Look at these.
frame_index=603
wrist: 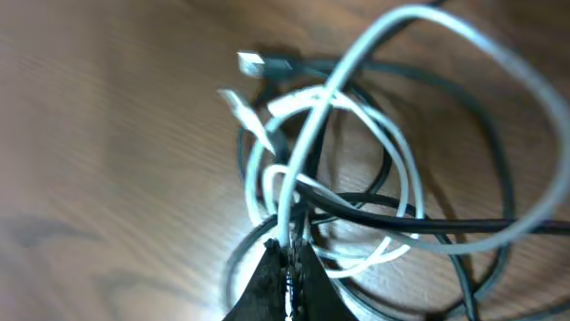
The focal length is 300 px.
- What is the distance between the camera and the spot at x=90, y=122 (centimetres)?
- 22.9 cm
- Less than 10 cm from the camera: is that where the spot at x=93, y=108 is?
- no
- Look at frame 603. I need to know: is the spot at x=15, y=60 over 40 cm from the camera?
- no
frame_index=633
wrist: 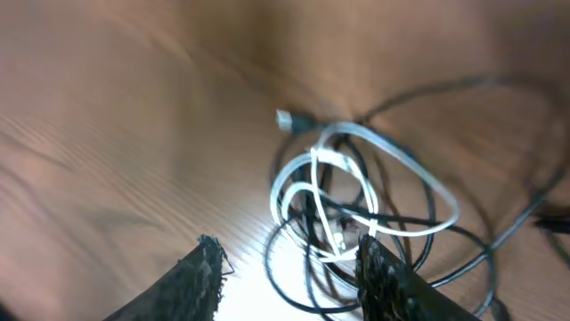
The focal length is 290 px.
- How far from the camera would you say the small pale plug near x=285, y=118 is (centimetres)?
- 28.4 cm
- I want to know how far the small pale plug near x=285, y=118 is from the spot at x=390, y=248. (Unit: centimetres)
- 15.2 cm
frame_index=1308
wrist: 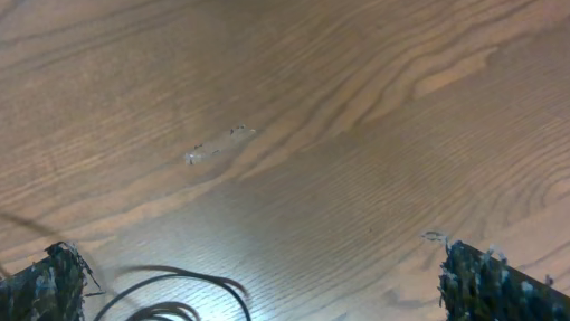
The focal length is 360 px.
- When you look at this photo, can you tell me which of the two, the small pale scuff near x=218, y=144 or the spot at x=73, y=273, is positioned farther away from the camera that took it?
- the small pale scuff near x=218, y=144
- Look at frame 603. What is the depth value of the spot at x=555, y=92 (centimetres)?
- 14.3 cm
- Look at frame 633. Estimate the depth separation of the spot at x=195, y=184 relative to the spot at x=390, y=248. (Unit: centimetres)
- 5.7 cm
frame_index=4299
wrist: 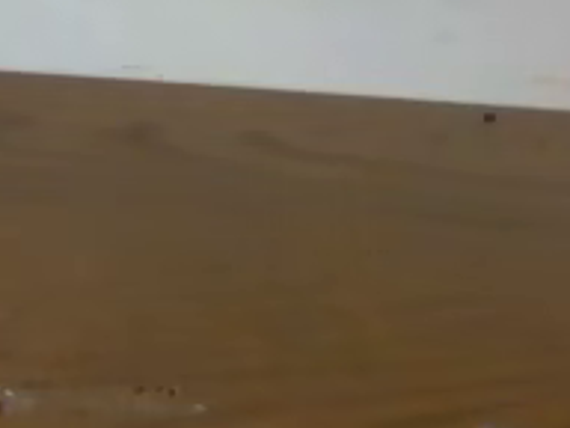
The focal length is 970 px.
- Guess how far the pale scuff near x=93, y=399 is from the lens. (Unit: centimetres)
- 35.6 cm
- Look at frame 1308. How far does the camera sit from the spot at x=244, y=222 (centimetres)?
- 39.4 cm
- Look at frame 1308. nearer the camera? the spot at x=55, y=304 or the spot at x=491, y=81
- the spot at x=55, y=304
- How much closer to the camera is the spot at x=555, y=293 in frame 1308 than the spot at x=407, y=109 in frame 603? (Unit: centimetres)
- 9.2 cm
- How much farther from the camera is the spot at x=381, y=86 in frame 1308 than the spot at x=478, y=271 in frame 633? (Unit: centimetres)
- 19.7 cm
